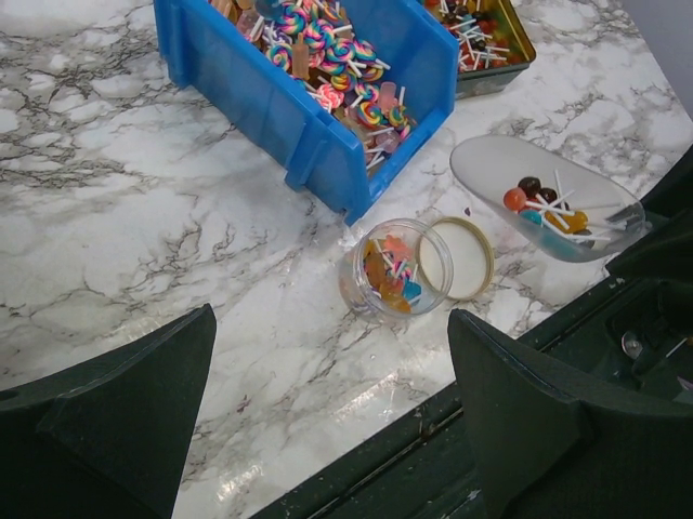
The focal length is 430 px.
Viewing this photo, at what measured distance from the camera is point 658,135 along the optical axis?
59.1cm

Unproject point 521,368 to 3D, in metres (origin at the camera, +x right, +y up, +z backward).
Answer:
(0.037, -0.022, -0.091)

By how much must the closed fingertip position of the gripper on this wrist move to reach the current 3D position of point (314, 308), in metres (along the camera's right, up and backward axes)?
(-0.024, -0.019, -0.222)

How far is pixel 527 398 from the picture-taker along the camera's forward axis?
8.4 centimetres

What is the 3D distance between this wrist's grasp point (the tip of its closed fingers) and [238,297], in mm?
220

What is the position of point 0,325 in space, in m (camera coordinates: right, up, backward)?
(-0.245, -0.043, -0.295)

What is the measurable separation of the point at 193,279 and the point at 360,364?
15.8cm

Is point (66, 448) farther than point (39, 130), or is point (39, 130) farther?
point (39, 130)

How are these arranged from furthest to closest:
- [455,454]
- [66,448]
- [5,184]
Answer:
[455,454], [5,184], [66,448]

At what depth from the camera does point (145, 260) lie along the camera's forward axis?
33.6 centimetres

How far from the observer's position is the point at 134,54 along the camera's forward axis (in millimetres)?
373

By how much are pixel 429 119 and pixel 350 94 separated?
0.251 ft

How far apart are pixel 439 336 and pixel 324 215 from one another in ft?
0.518

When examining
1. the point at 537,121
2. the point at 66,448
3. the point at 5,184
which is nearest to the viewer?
the point at 66,448

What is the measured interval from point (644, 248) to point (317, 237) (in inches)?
9.74

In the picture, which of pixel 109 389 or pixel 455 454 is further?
pixel 455 454

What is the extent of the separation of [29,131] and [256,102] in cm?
18.0

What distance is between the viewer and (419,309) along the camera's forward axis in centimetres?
40.1

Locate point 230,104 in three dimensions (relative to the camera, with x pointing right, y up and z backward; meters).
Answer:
(-0.103, 0.138, -0.363)

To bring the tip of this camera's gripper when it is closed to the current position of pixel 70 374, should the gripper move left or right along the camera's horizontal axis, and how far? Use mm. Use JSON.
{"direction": "left", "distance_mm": 51}

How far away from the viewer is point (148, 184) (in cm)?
35.0

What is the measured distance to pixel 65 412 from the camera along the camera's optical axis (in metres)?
0.070

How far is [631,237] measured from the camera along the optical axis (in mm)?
251

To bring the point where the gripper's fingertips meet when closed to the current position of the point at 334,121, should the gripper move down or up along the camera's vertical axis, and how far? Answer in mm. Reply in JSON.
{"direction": "up", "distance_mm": 117}

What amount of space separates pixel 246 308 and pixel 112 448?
27.1 centimetres

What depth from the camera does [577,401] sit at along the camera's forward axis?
69 millimetres

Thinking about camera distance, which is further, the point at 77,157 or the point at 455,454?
the point at 455,454
